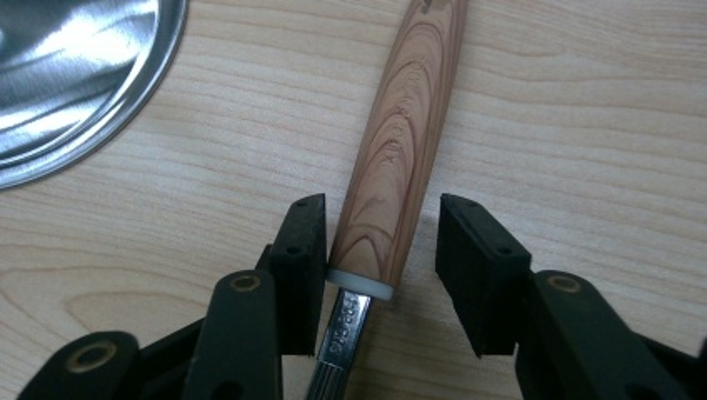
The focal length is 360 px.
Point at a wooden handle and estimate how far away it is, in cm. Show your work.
Pixel: (406, 120)
Edge pixels: (367, 129), (436, 148)
Size in pixels = sqrt((436 - 367)^2 + (148 - 129)^2) = 72 px
Actual size: about 2.2 cm
Distance from the camera = focal length * actual size / size in pixels = 360 * 2.2 / 72 = 11.0 cm
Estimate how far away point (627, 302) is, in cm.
11.1
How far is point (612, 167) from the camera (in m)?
0.119
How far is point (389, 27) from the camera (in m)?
0.133
